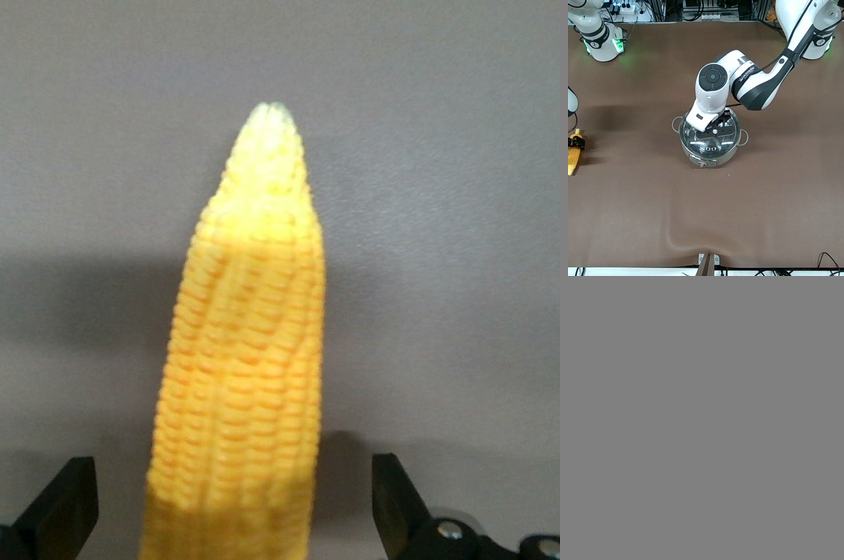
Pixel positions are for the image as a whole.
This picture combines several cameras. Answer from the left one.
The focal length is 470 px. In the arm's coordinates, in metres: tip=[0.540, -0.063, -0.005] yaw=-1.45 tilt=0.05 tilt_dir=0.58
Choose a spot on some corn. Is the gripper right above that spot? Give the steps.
Corn: pixel (239, 351)
Going straight down, the gripper lands at: (235, 462)
Error right in the image ≈ 0.005 m
Error up in the image ≈ 0.047 m
Image right, in the arm's axes = (cos(yaw), sin(yaw)) = (cos(-1.45), sin(-1.45)) = (0.121, -0.993)
Image up, in the arm's axes = (-sin(yaw), cos(yaw)) = (0.993, 0.121)
Move = error right · image right + error up · image up = 0.005 · (0.121, -0.993) + 0.047 · (0.993, 0.121) = (0.047, 0.001) m
Goal = tip + move = (0.540, -0.063) + (0.047, 0.001) = (0.587, -0.062) m
Distance to move = √(0.047² + 0.001²) = 0.047 m
Lined up (within 0.02 m)? 0.047 ≥ 0.02, so no
